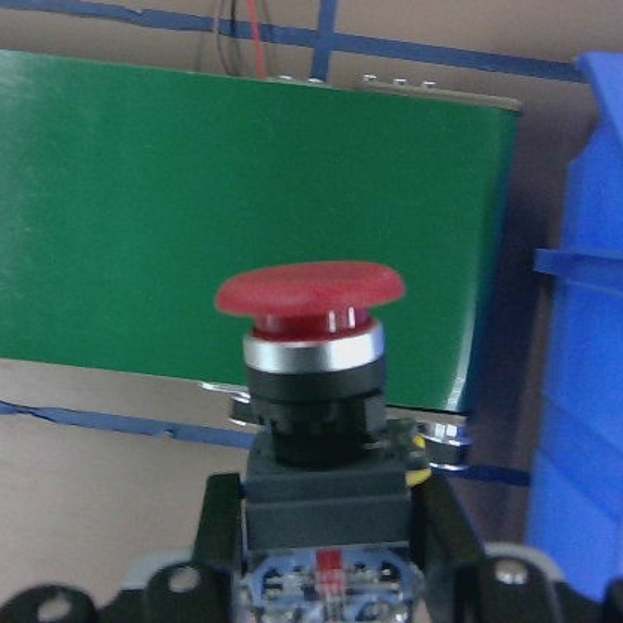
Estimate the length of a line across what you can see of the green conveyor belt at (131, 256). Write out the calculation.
Actual size ≈ 14.7 cm
Endpoints: (117, 369), (155, 69)
Size in pixels = √((155 − 117)² + (369 − 69)²) = 302 px
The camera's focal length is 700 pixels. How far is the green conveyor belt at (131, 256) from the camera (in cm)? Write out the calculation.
Distance = focal length × actual size ÷ size in pixels = 700 × 14.7 ÷ 302 = 34.1 cm
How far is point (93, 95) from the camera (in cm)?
33.6
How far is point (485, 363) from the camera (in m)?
0.411
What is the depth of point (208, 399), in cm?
41.6
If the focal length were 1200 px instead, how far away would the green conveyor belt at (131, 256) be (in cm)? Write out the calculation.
Distance = focal length × actual size ÷ size in pixels = 1200 × 14.7 ÷ 302 = 58.4 cm
